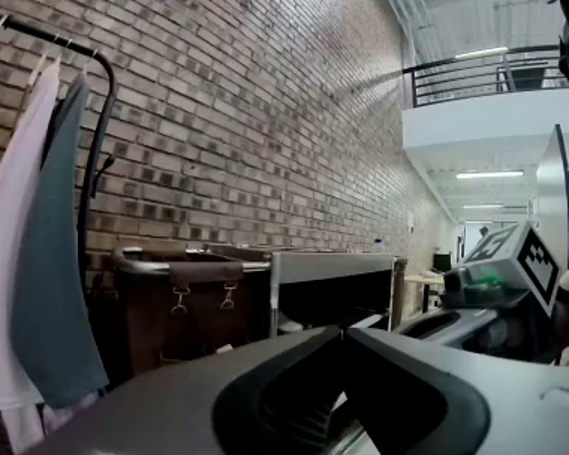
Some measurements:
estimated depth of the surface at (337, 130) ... 1577 millimetres
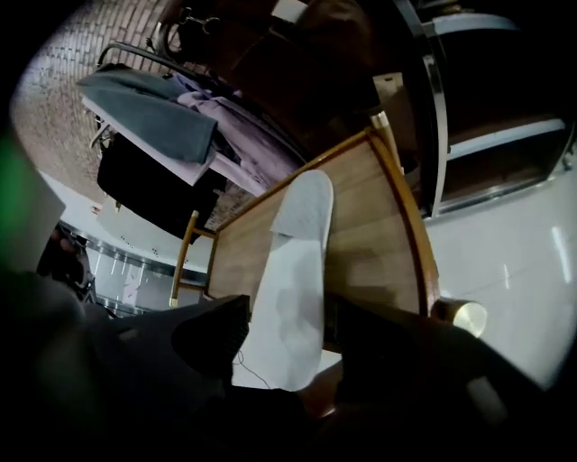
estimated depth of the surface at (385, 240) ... 128 millimetres
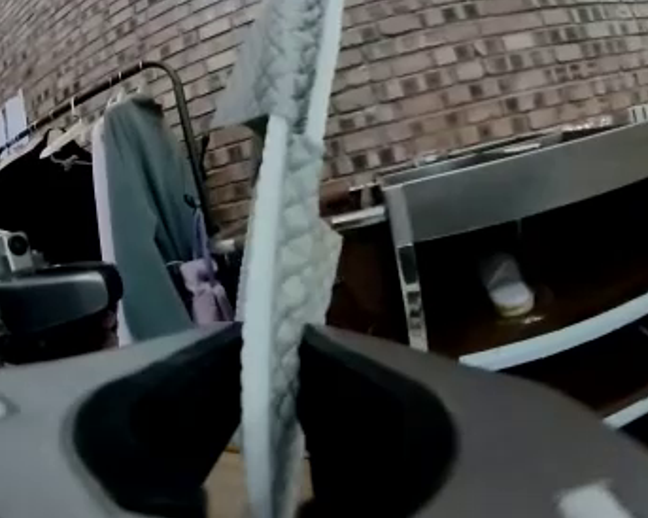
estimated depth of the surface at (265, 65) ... 90 millimetres
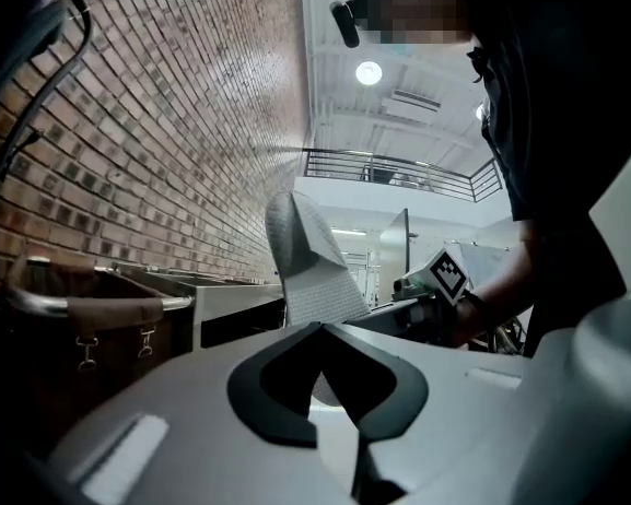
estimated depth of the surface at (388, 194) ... 3042 millimetres
